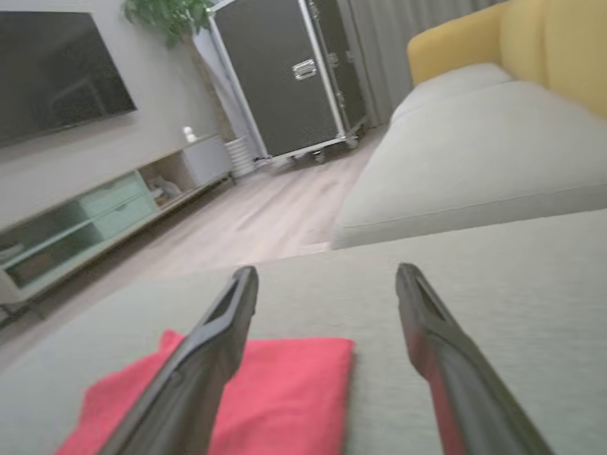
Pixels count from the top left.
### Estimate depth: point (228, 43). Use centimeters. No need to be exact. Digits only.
262

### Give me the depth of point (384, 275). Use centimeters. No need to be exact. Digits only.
35

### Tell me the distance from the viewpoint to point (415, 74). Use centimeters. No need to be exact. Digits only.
255

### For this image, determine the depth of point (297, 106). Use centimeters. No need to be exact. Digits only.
265

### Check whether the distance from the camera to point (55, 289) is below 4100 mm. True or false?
True

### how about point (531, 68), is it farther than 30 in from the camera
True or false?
True

